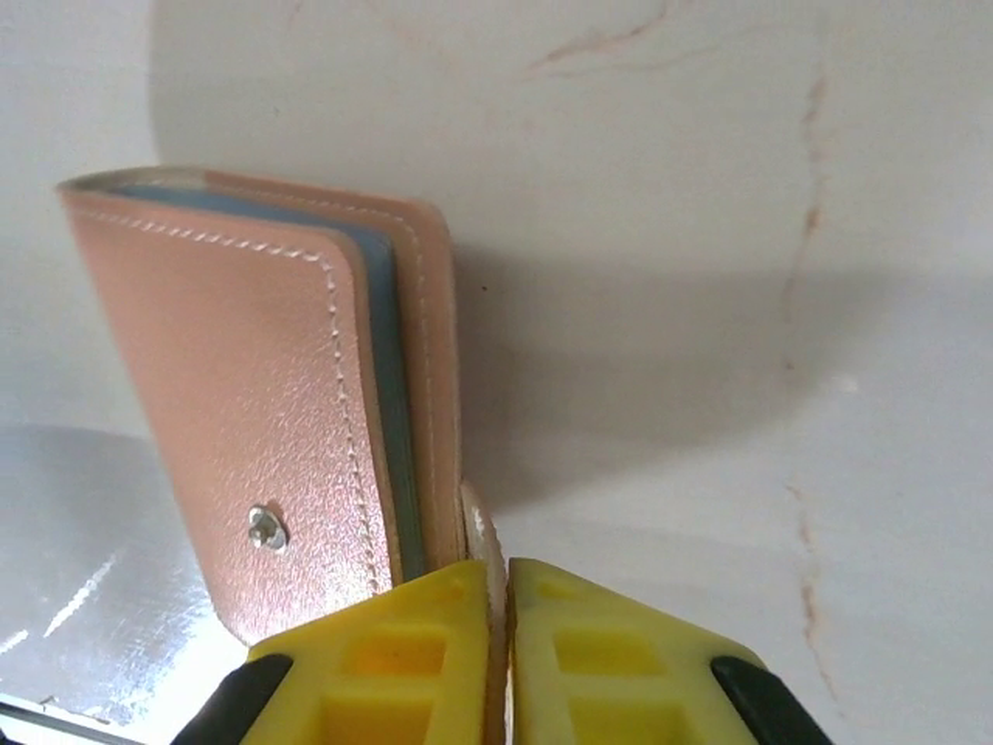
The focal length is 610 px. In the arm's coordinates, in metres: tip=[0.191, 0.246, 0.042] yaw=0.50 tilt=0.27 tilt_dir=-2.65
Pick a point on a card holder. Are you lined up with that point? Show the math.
Card holder: pixel (256, 388)
Going straight down, the gripper lands at: (543, 476)
Gap right in the image ≈ -0.042 m
Gap up in the image ≈ 0.027 m
Image right, in the arm's axes = (cos(yaw), sin(yaw)) = (cos(0.50), sin(0.50)) = (0.878, 0.479)
Image up, in the arm's axes = (-sin(yaw), cos(yaw)) = (-0.479, 0.878)
Move = gap right * image right + gap up * image up = -0.042 * (0.878, 0.479) + 0.027 * (-0.479, 0.878) = (-0.050, 0.004) m
Target = tip + move = (0.191, 0.246) + (-0.050, 0.004) = (0.141, 0.250) m
Length of the move = sqrt((-0.050)^2 + 0.004^2) = 0.050 m
Lined up (within 0.02 m)? 0.050 >= 0.02, so no
